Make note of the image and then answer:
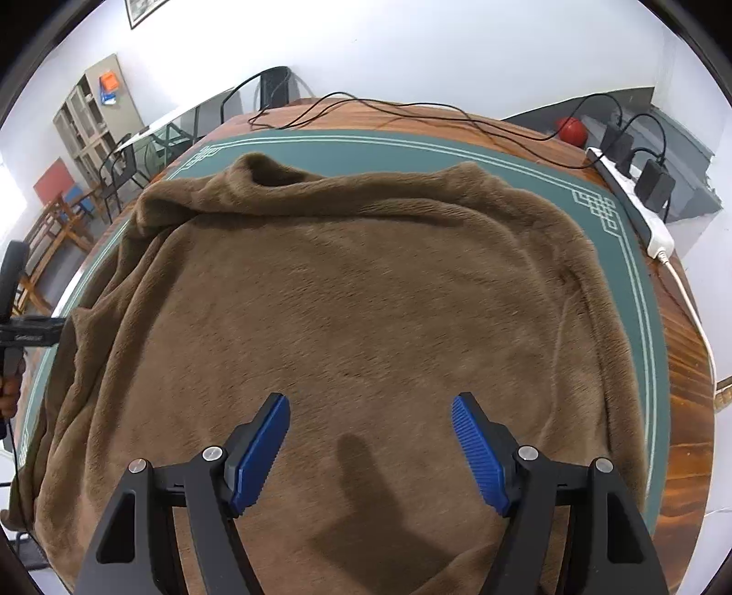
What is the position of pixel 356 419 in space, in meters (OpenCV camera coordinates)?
(-0.008, 0.054, 0.156)

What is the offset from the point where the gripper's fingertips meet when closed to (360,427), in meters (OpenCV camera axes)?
(-0.007, 0.022, 0.025)

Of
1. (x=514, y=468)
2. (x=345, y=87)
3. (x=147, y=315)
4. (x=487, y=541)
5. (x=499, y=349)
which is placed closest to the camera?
(x=514, y=468)

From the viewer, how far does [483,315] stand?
18.1 centimetres

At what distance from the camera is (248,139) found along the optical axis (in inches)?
16.04

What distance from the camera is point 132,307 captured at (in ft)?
0.64

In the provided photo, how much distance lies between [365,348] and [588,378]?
0.502 ft

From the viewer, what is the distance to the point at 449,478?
5.38 inches

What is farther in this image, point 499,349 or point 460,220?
point 460,220

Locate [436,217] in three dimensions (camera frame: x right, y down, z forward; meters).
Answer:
(0.056, -0.090, 0.222)

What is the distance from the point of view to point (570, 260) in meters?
0.18

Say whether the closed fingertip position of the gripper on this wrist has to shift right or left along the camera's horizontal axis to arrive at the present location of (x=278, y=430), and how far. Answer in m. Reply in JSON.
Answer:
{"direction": "left", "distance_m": 0.037}

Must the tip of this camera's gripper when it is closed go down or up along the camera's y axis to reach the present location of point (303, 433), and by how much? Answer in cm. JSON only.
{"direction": "down", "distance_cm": 2.8}

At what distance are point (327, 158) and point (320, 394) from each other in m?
0.31

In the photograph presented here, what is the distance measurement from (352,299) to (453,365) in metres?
0.08

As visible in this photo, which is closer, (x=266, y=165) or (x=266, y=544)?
(x=266, y=544)

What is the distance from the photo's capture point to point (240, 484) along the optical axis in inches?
2.50

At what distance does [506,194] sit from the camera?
0.20m

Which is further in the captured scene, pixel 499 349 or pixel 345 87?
pixel 345 87

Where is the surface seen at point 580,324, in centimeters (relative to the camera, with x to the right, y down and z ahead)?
(15.4, 0.0, 16.6)

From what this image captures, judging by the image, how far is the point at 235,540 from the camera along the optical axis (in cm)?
4.5

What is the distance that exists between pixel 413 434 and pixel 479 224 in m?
0.17

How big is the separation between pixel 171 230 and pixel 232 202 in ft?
0.34

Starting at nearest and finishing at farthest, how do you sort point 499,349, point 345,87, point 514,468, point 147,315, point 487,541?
point 514,468, point 487,541, point 499,349, point 147,315, point 345,87

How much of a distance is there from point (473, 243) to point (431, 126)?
31.3 cm

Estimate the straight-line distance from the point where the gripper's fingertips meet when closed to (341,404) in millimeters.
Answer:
38

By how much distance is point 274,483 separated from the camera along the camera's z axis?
5.63 inches
